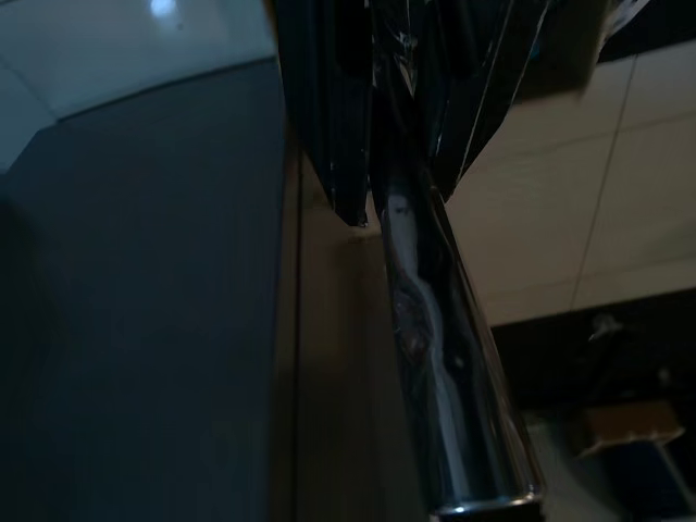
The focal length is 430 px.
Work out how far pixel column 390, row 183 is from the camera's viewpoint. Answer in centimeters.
approximately 7.7 centimeters

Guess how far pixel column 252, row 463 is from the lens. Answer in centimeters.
approximately 28.1 centimeters

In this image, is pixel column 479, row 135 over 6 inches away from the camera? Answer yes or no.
no

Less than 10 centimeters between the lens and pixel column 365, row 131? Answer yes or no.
yes

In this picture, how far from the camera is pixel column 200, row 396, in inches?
approximately 12.4 inches

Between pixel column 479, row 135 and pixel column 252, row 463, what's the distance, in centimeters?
approximately 26.7 centimeters

